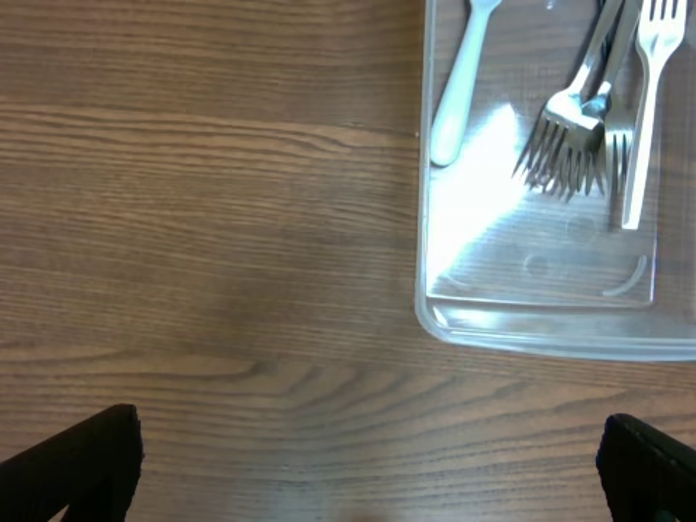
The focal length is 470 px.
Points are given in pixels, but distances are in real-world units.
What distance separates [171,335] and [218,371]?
3.9cm

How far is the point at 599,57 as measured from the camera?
0.305 m

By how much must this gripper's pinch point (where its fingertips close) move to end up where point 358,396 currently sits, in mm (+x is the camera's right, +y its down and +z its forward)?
(3, 57, 221)

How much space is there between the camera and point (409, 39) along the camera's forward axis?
315mm

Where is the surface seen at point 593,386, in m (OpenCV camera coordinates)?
(0.167, 0.085, 0.309)

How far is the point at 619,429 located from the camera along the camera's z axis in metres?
0.086

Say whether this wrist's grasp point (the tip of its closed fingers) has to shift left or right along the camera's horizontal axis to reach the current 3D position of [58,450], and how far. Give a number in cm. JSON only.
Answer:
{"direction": "left", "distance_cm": 4.9}

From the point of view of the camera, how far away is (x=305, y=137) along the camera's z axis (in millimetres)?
318

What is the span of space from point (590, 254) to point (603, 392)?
94mm

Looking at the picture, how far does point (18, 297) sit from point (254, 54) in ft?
0.748

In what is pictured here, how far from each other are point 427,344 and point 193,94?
0.229 m

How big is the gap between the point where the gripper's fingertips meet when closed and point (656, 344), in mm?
185

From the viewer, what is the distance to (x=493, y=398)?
312 mm

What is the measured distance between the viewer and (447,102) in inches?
11.97

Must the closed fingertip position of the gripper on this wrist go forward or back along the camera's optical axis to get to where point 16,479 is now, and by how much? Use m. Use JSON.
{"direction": "back", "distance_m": 0.028}

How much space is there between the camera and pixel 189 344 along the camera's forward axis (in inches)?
12.63

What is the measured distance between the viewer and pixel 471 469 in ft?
1.026

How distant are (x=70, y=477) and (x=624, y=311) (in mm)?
329

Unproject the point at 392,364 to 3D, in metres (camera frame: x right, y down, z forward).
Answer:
(0.030, 0.070, 0.315)

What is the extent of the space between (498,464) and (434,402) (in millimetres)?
61

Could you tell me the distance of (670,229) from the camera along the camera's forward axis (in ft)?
1.006

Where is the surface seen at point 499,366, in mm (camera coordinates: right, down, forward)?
(102, 71, 312)
